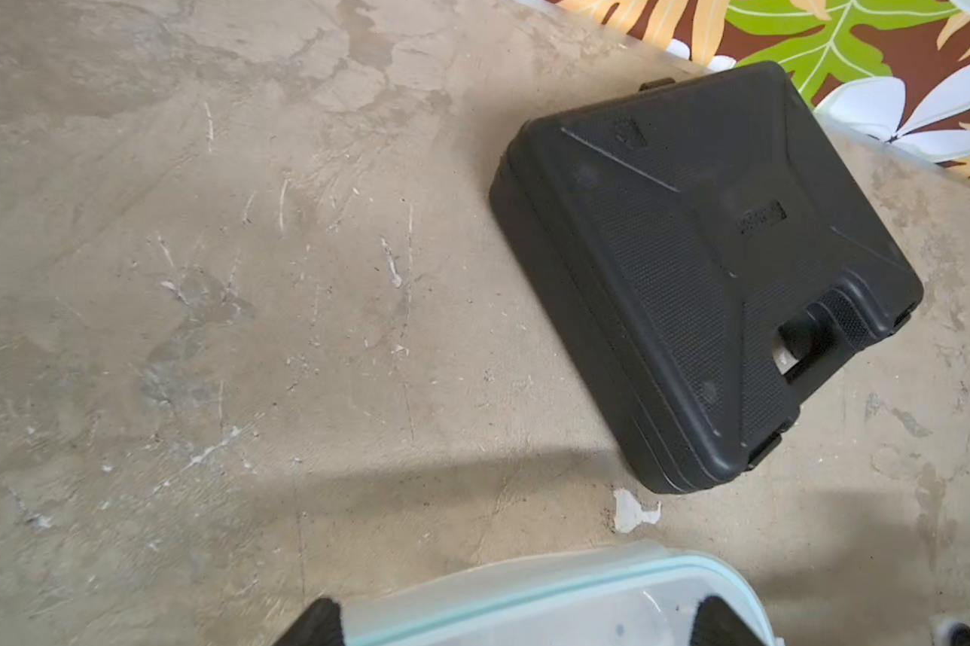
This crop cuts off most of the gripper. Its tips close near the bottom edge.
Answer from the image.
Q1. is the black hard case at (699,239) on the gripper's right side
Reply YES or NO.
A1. YES.

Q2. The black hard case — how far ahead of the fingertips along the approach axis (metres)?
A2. 0.192 m.

